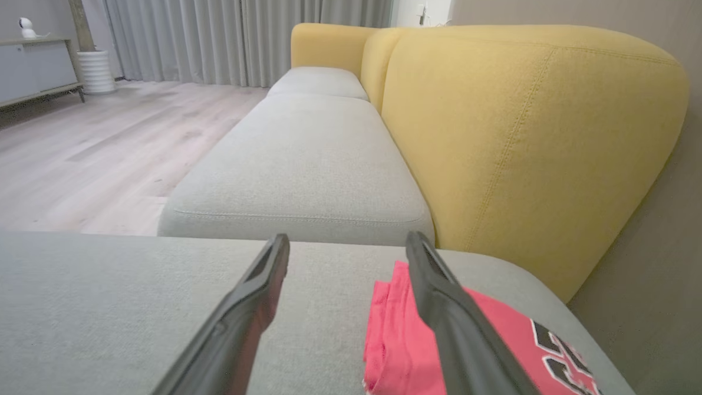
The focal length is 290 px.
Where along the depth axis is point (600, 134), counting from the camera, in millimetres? Roughly 418 millimetres.
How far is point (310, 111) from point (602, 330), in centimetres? Roughly 102.5 centimetres.
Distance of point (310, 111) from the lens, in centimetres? Roughly 109.0 centimetres.
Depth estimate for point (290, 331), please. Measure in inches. Roughly 10.7 inches.
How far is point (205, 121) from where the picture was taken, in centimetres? Roughly 212.5 centimetres.
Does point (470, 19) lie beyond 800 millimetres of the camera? Yes.
